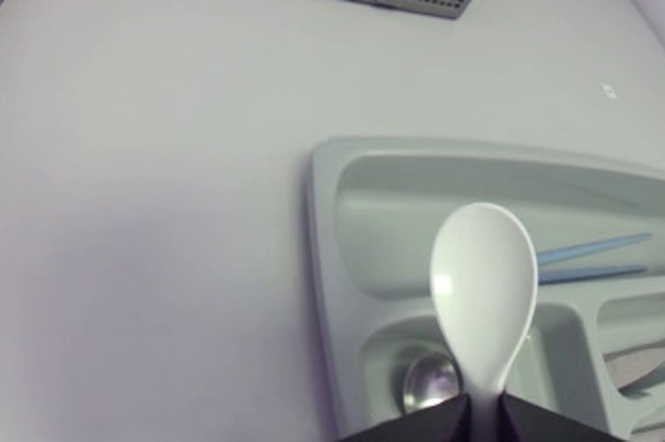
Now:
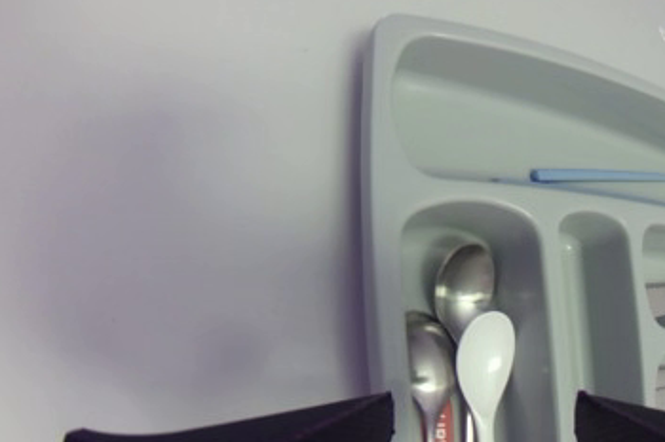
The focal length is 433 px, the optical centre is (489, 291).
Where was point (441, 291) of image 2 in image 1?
[409, 399]
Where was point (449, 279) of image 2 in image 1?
[415, 389]
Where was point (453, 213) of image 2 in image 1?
[409, 327]
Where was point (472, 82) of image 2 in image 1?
[415, 191]
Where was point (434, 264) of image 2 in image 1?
[399, 376]
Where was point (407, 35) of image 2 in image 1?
[344, 158]
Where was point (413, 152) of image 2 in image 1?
[368, 269]
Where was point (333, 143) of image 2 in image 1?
[293, 271]
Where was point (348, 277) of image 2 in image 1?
[323, 396]
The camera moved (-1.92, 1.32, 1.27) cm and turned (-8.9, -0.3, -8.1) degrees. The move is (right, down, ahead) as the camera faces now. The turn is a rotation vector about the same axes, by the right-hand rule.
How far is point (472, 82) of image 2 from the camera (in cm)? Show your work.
Match in image 1: (415, 191)
Lens distortion: too large to triangulate
Depth ≈ 20.2 cm
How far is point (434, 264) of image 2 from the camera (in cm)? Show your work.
Match in image 1: (399, 376)
Lens distortion: small
With the camera's turn undone = (399, 376) rotated by (8.9, 0.3, 8.1) degrees = (397, 295)
Disparity in x = 397 - 434 = -37 px
Pixels from centre = 397 - 489 = -92 px
Depth = (focal length × move right - pixels from centre × move ahead) / disparity = (433 × (-1.92) - (-92) × 1.27) / (-37) = (-831.36 - (-116.84)) / (-37) = -714.52 / (-37) = 19.3 cm
